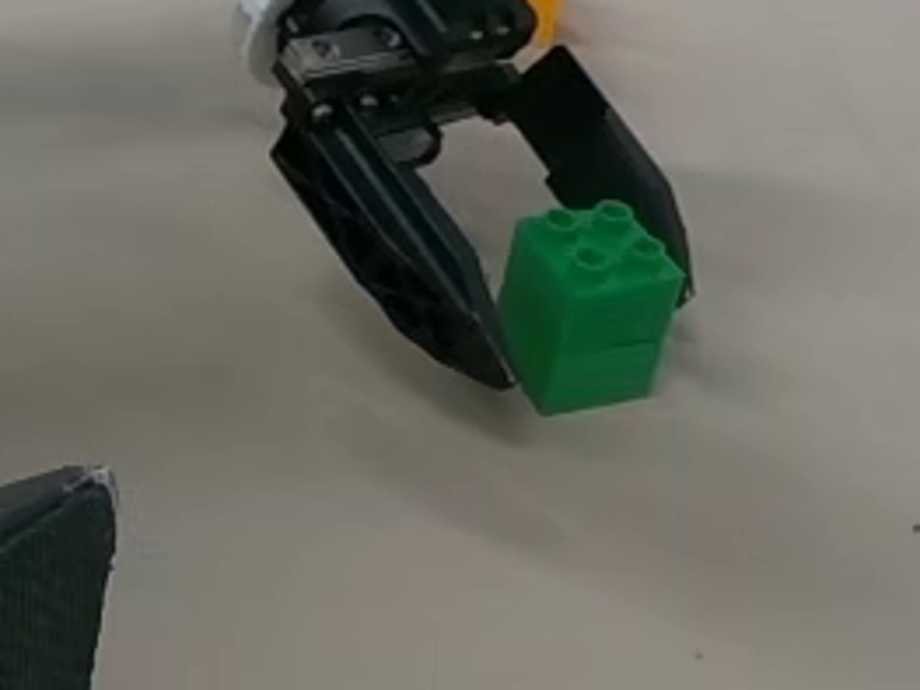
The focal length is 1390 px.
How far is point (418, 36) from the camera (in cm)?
30.7
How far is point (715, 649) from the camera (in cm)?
28.6
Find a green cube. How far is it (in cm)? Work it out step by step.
Location: (592, 288)
Endpoints: (576, 210), (610, 399)
Size in the image = √((610 − 576)² + (399 − 210)²) = 192 px
Actual size ≈ 4.7 cm
Distance = focal length × actual size / size in the image = 1390 × 4.7 / 192 = 34.0 cm
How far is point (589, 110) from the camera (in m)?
0.35
